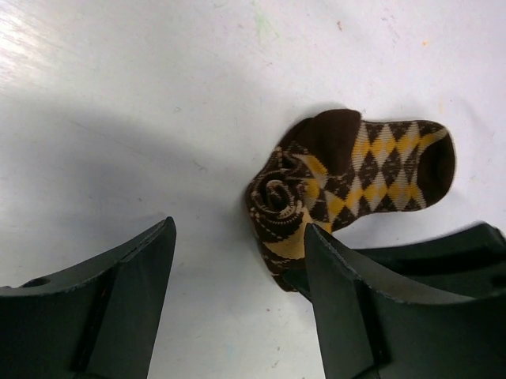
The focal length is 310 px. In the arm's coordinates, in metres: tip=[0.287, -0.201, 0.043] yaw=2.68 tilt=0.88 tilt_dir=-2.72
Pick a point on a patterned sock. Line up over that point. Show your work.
Patterned sock: at (341, 167)
Going straight down, the gripper lands at: (205, 210)
Offset right in the image ≈ 0.095 m
Offset up in the image ≈ 0.018 m
Image right, in the arm's axes = (cos(yaw), sin(yaw)) = (cos(2.68), sin(2.68)) = (-0.895, 0.445)
Image up, in the arm's axes = (-sin(yaw), cos(yaw)) = (-0.445, -0.895)
Move = offset right · image right + offset up · image up = 0.095 · (-0.895, 0.445) + 0.018 · (-0.445, -0.895) = (-0.093, 0.026) m
Goal = tip + move = (0.287, -0.201) + (-0.093, 0.026) = (0.194, -0.175) m
Distance to move = √((-0.093)² + 0.026²) = 0.097 m
Lined up before moving (within 0.02 m)? 0.097 ≥ 0.02, so no
